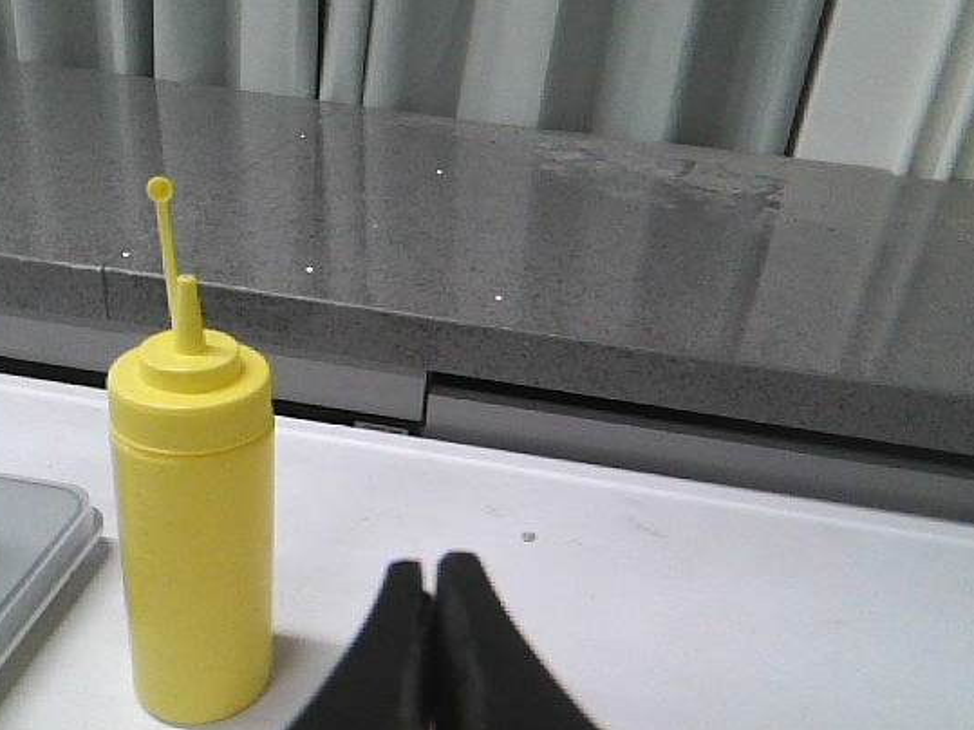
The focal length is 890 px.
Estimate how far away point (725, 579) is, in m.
0.52
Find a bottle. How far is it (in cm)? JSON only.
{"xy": [190, 393], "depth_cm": 32.7}
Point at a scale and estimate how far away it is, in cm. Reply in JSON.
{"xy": [9, 537], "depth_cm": 43.7}
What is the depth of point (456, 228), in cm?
73.5
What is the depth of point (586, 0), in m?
1.08
